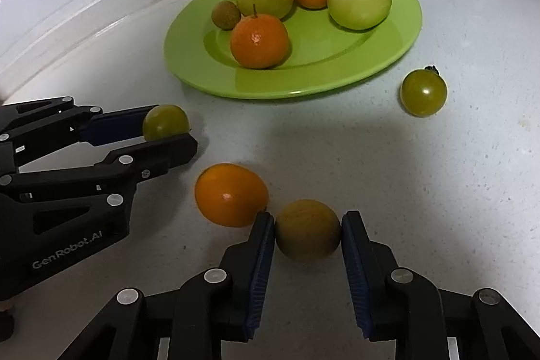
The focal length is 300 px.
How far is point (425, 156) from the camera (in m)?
0.16
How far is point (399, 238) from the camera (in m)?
0.13
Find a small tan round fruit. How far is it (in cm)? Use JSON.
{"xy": [307, 231], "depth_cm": 11.2}
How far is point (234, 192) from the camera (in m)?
0.13
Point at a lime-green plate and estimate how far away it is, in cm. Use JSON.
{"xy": [328, 57], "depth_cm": 20.7}
